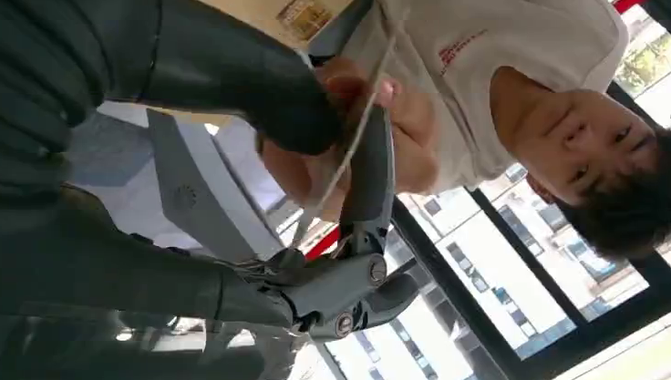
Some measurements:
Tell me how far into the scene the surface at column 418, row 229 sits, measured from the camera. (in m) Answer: approx. 3.286 m
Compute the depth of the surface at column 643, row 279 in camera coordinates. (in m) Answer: approx. 2.538 m
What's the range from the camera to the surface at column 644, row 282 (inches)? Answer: approx. 99.9 in
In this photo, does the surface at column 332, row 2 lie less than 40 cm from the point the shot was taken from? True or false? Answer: false
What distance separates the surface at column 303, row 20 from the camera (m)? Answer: approx. 0.564 m
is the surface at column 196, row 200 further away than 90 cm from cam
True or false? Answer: true
